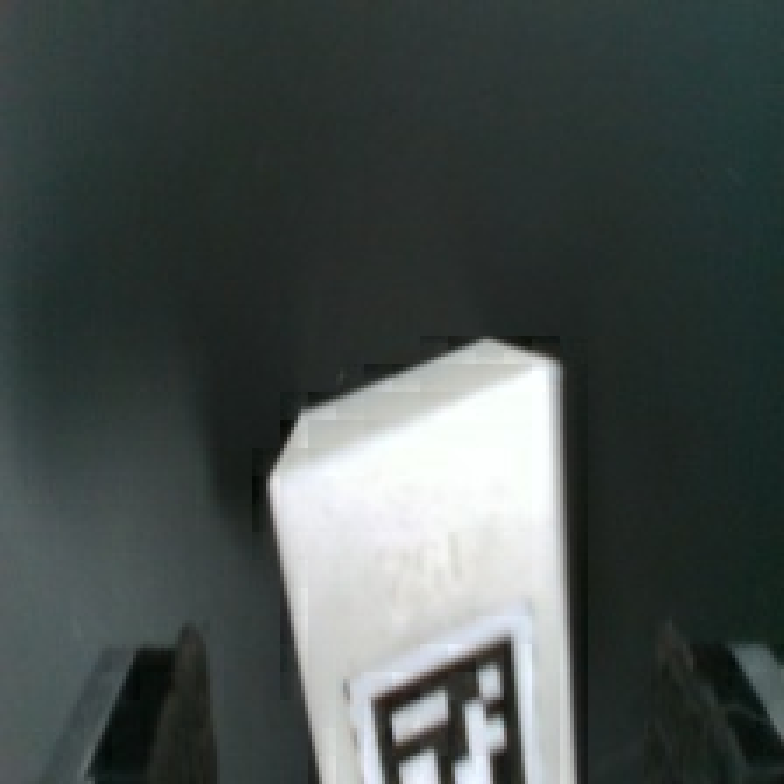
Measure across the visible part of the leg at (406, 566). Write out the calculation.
Real size ≈ 3.7 cm
Edges: (280, 572), (567, 559)
Apparent size = √((567 − 280)² + (572 − 559)²) = 287 px
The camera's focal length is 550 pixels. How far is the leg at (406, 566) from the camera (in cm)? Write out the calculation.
Depth = focal length × real size ÷ apparent size = 550 × 3.7 ÷ 287 = 7.1 cm
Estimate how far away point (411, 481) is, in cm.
6.8
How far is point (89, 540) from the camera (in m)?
0.099
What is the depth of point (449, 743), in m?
0.077
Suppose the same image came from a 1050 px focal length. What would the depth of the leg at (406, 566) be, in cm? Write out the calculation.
Depth = focal length × real size ÷ apparent size = 1050 × 3.7 ÷ 287 = 13.5 cm
